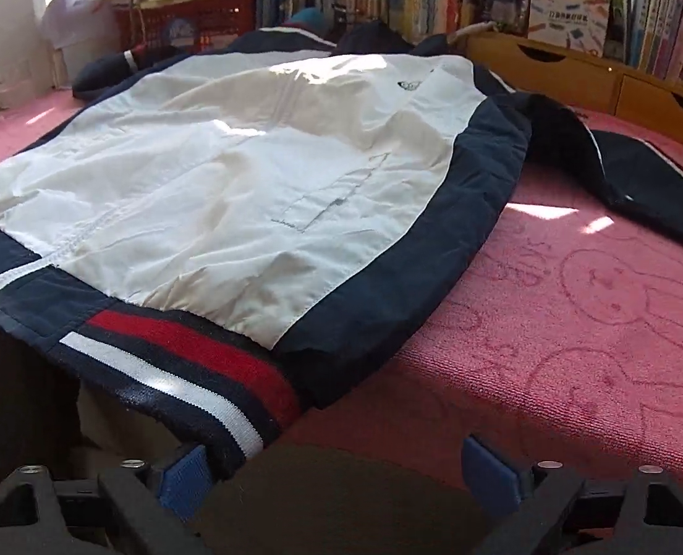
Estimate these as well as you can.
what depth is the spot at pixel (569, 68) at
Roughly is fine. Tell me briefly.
Relative to the camera, the spot at pixel (569, 68) sits at a depth of 57 cm.
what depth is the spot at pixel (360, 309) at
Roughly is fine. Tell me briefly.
Relative to the camera, the spot at pixel (360, 309) sits at a depth of 18 cm.
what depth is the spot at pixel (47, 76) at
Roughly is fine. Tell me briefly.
Relative to the camera, the spot at pixel (47, 76) sits at a depth of 74 cm.
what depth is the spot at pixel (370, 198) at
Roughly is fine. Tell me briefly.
Relative to the camera, the spot at pixel (370, 198) sits at a depth of 25 cm.
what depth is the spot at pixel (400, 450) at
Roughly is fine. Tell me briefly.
Relative to the camera, the spot at pixel (400, 450) sits at a depth of 20 cm.
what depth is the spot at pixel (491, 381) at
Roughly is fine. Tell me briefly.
Relative to the camera, the spot at pixel (491, 381) sits at a depth of 18 cm.
